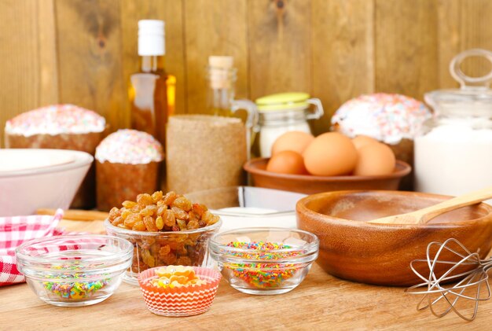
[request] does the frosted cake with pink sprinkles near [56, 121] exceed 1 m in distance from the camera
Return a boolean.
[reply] True
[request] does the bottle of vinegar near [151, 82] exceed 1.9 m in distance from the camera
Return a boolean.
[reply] False
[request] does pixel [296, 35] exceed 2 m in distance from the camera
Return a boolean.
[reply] False
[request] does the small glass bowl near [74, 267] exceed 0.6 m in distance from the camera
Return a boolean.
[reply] True
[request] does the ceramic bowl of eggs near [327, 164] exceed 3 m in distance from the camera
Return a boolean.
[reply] False
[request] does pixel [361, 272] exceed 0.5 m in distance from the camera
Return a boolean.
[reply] True
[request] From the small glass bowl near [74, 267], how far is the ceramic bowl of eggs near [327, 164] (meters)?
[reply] 0.37 m
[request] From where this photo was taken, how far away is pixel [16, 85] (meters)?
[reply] 1.40 m
